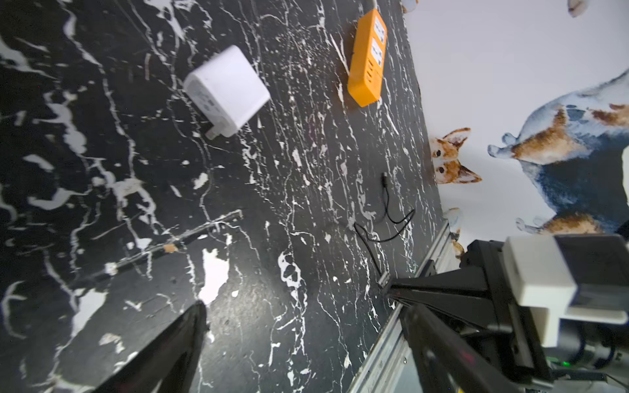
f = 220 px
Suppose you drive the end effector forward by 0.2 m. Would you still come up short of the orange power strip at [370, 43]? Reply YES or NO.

YES

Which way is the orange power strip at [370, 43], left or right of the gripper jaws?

Right!

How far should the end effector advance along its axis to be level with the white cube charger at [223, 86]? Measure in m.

0.129 m.

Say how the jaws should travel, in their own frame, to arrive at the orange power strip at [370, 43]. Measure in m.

Go 0.101 m right, 0.128 m up and 0.355 m forward.

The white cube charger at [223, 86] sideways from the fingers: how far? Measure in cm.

Something like 6.6 cm left.

